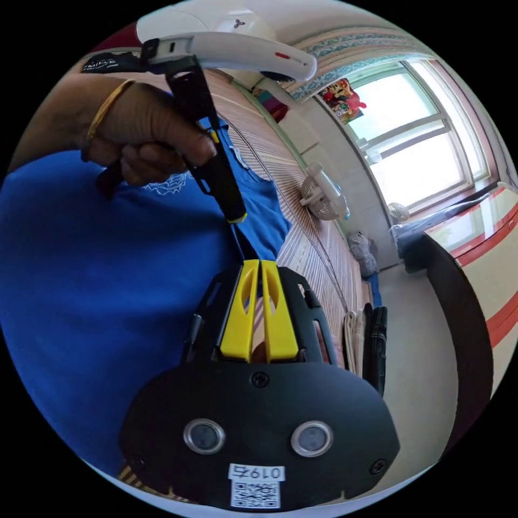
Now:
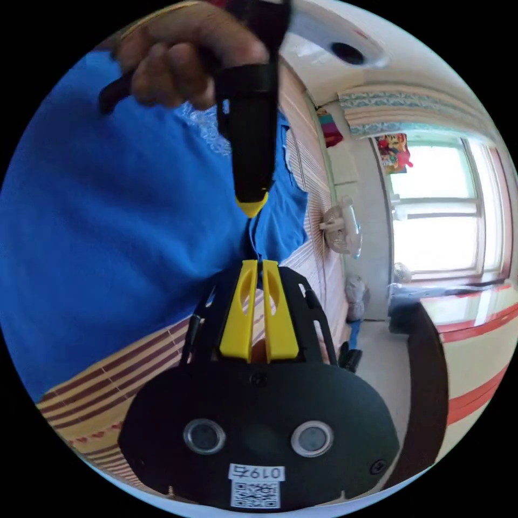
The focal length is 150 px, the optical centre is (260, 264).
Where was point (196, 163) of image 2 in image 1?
[152, 217]
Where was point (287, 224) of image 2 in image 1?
[266, 221]
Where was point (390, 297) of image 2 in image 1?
[395, 240]
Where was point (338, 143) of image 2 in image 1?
[286, 114]
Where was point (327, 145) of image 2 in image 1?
[276, 121]
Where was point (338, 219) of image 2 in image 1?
[315, 189]
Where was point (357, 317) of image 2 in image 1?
[371, 270]
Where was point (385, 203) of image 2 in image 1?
[355, 152]
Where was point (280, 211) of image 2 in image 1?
[253, 213]
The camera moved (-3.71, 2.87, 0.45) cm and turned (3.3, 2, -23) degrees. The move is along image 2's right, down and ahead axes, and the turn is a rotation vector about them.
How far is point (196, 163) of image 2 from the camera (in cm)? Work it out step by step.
Same point in image 1: (152, 217)
Lens distortion: too large to triangulate
Estimated depth ≈ 18.5 cm
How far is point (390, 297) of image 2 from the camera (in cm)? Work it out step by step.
Same point in image 1: (395, 240)
Lens distortion: too large to triangulate
Estimated depth ≈ 136.5 cm
